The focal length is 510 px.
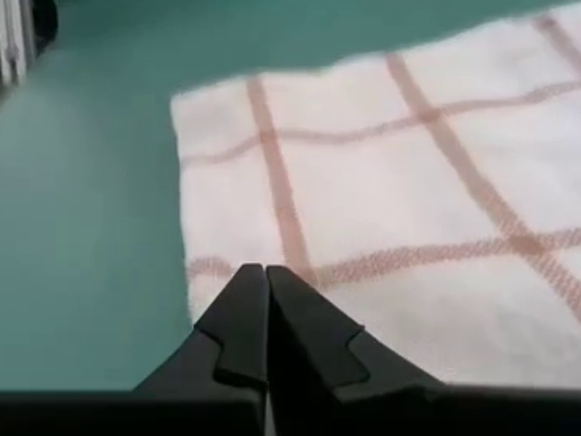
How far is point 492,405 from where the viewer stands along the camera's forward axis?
0.038 m

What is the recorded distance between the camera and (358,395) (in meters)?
0.059

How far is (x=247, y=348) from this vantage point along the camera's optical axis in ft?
0.229

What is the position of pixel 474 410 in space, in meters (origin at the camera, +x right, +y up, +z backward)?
(0.012, -0.013, -0.038)

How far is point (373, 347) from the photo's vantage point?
0.238 feet

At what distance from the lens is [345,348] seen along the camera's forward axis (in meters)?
0.071

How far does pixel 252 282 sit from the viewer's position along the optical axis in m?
0.095

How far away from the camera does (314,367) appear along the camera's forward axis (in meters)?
0.068

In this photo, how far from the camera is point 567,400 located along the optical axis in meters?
0.039

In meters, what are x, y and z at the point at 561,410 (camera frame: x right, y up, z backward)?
(0.018, -0.013, -0.039)

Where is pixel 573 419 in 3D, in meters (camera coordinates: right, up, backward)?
(0.019, -0.014, -0.039)

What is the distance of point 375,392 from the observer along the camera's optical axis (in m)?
0.060
